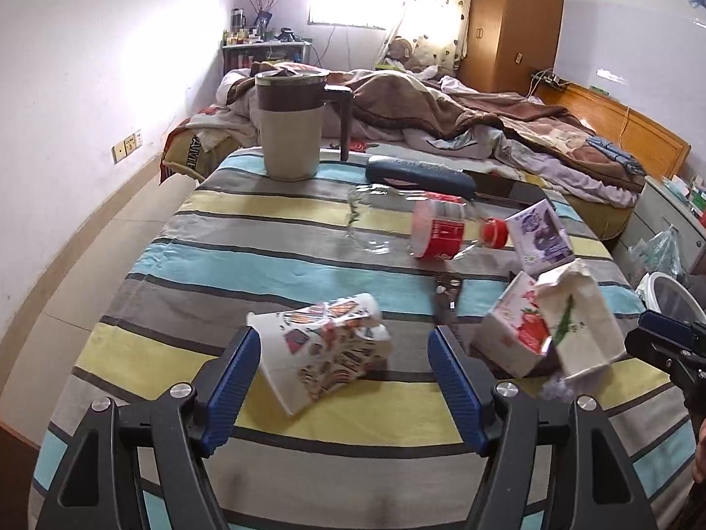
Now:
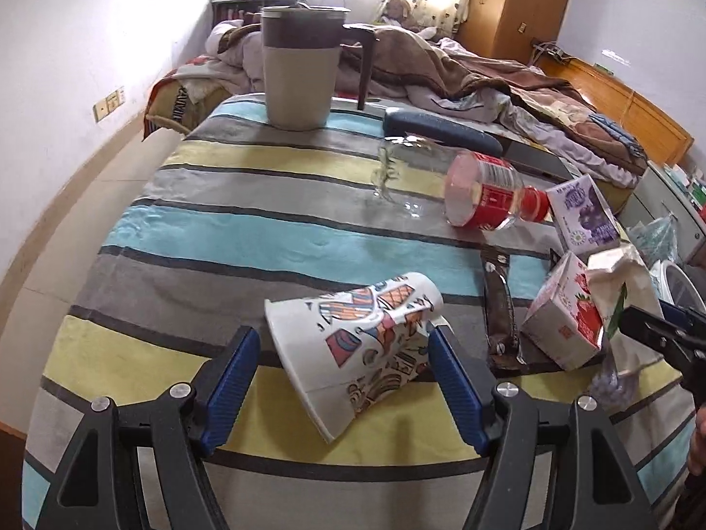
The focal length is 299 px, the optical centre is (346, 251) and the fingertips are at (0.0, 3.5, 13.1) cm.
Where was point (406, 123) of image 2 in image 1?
[385, 169]
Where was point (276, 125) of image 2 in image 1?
[272, 177]
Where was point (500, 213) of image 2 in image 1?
[454, 243]
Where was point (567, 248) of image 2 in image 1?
[521, 269]
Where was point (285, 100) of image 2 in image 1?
[279, 155]
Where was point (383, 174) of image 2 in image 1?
[350, 218]
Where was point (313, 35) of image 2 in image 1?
[298, 98]
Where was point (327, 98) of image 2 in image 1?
[315, 151]
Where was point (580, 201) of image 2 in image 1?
[536, 225]
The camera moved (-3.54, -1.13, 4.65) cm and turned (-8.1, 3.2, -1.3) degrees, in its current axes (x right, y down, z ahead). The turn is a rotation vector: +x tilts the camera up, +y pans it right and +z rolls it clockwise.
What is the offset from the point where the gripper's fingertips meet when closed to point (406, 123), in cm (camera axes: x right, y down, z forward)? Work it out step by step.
Match in image 1: (385, 169)
Lens distortion: too large to triangulate
Depth ≈ 30.8 cm
Right of the camera ≈ 6.7 cm
Down from the camera ≈ -14.4 cm
From the fingertips = (right, down, depth) - fingertips = (6.7, -14.4, 30.8) - (0.0, 3.5, 13.1) = (6.7, -17.9, 17.7) cm
Between the fingers? no
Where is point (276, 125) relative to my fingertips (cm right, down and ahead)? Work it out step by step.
Match in image 1: (272, 177)
Lens distortion: too large to triangulate
Depth ≈ 30.1 cm
Right of the camera ≈ -7.7 cm
Down from the camera ≈ -13.8 cm
From the fingertips = (right, down, depth) - fingertips = (-7.7, -13.8, 30.1) - (0.0, 3.5, 13.1) = (-7.7, -17.3, 17.0) cm
Between the fingers? no
